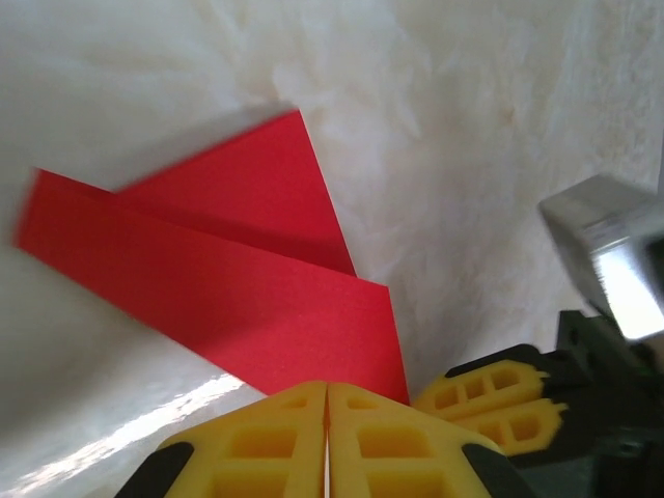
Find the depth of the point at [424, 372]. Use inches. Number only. 7.5
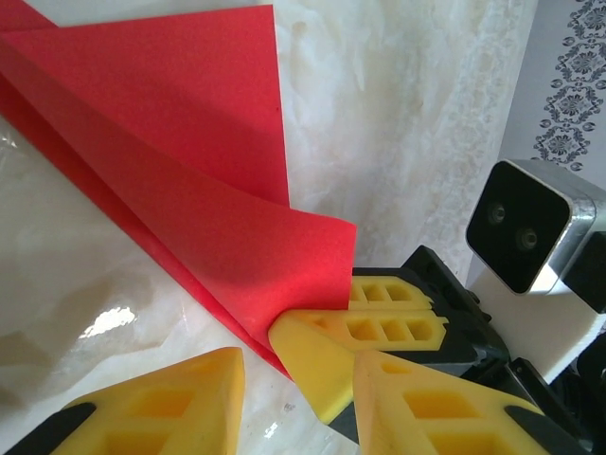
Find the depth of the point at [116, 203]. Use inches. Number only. 3.5
